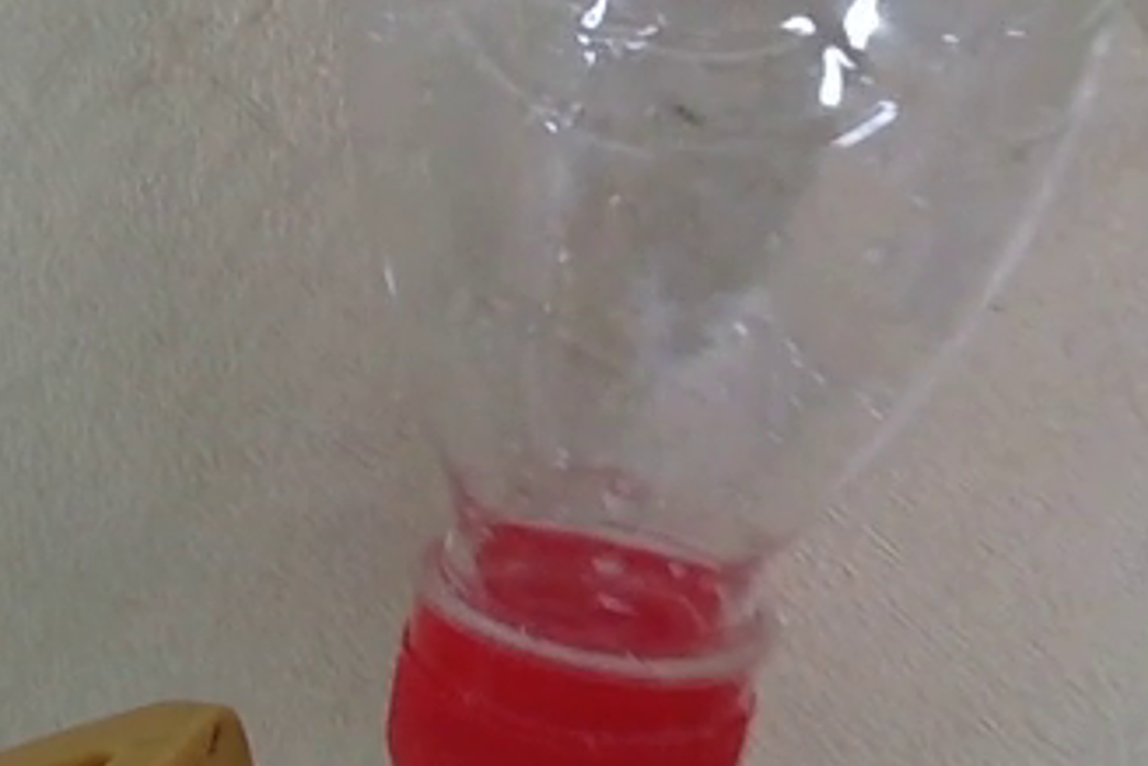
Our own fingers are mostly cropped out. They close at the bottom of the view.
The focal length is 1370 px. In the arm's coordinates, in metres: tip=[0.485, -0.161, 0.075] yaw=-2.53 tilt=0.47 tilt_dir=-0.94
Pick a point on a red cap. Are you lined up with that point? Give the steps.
Red cap: pixel (572, 732)
Where the gripper would land: (706, 677)
Offset right in the picture ≈ -0.011 m
Offset up in the picture ≈ -0.004 m
Picture right, in the arm's axes = (cos(yaw), sin(yaw)) = (cos(-2.53), sin(-2.53)) = (-0.819, -0.574)
Picture up, in the arm's axes = (-sin(yaw), cos(yaw)) = (0.574, -0.819)
Move = offset right × picture right + offset up × picture up = -0.011 × (-0.819, -0.574) + (-0.004) × (0.574, -0.819) = (0.007, 0.010) m
Goal = tip + move = (0.485, -0.161) + (0.007, 0.010) = (0.492, -0.151) m
Length of the move = √(0.007² + 0.010²) = 0.012 m
Lined up (within 0.02 m)? 0.012 < 0.02, so yes
